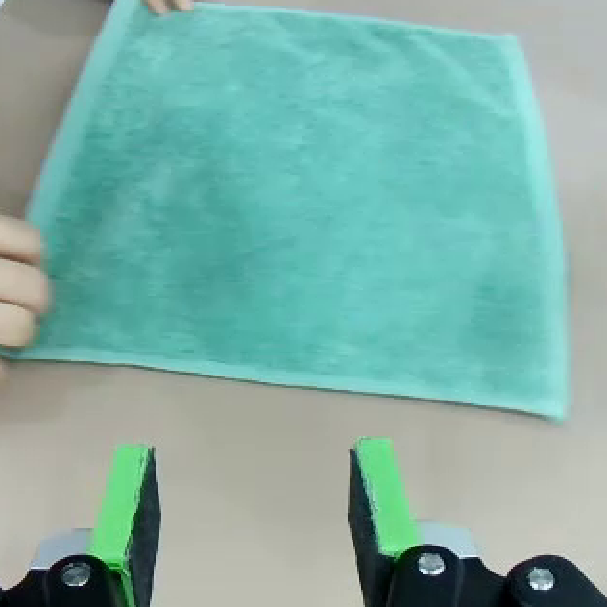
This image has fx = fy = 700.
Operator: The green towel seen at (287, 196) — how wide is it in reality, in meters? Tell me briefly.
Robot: The true width of the green towel seen at (287, 196) is 0.344 m.
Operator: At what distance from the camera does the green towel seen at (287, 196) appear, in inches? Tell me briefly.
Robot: The range from the camera to the green towel seen at (287, 196) is 17.2 in.
